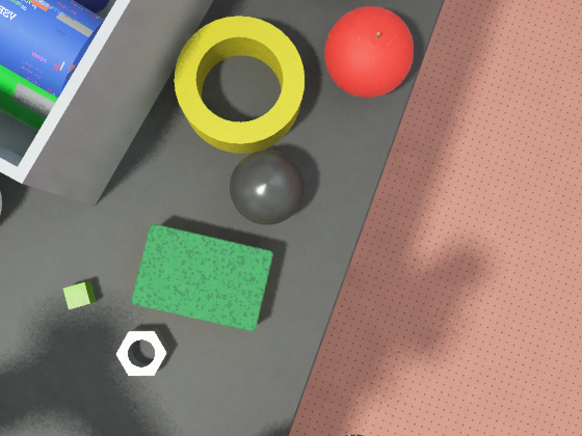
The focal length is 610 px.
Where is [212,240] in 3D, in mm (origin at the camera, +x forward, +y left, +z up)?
(531, 69, -20)

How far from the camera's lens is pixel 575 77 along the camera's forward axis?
1283 millimetres

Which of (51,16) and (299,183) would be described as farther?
(299,183)

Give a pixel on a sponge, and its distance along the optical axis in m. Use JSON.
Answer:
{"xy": [202, 277], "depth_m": 0.528}

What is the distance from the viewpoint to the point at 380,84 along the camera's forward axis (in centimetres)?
52.8

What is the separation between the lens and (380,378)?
4.010ft

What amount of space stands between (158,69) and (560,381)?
107.2 cm

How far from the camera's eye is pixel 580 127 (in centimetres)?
127.6

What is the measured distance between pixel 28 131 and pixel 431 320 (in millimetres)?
903

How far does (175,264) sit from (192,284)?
0.078 feet

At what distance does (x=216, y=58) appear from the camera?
565 mm

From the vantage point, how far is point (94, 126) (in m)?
0.461

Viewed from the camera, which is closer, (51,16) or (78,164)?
(51,16)

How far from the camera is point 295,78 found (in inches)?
20.92

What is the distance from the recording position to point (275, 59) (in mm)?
540

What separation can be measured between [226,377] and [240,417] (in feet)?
0.128

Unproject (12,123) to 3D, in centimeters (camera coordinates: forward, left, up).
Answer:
(56.3, 25.9, 8.9)

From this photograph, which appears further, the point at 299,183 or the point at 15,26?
the point at 299,183
